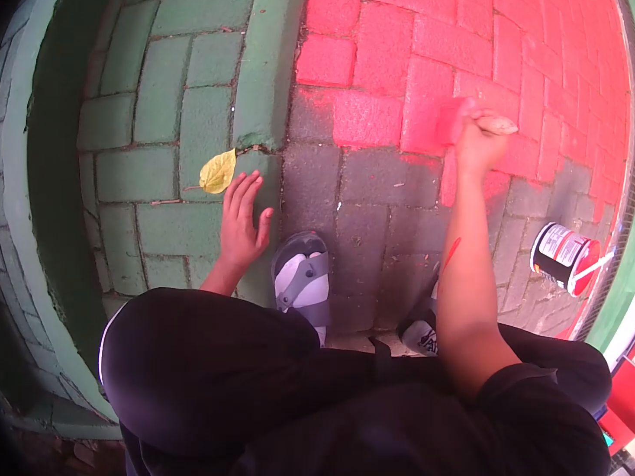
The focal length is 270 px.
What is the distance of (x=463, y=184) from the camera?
33.0cm

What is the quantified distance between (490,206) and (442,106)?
26.3 centimetres

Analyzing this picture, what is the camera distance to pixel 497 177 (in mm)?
506

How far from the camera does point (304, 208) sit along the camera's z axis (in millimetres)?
493

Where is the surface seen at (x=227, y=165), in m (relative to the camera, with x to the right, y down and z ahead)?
(-0.160, -0.123, 0.436)

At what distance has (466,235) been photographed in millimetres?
324

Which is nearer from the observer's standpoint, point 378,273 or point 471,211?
point 471,211

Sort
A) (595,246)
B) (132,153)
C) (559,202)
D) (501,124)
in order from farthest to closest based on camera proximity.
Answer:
(559,202) > (595,246) > (132,153) > (501,124)

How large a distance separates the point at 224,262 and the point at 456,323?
367mm

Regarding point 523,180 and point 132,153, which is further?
point 523,180

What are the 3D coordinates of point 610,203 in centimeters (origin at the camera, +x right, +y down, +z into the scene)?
(131.7, -14.3, 63.7)

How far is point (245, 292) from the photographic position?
0.523 meters

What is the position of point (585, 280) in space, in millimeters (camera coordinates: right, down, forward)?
(708, 130, 436)

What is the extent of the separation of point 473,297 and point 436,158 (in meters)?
0.301

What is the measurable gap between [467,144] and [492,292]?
216 mm

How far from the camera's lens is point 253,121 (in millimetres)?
406

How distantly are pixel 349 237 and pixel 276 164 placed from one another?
0.649 ft

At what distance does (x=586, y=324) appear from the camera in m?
0.970

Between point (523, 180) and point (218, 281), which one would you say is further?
point (523, 180)

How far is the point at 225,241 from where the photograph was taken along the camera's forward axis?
1.422 ft

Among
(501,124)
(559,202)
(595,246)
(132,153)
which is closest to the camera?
(501,124)

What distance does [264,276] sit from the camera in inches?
20.17

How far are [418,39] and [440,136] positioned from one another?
0.213 m
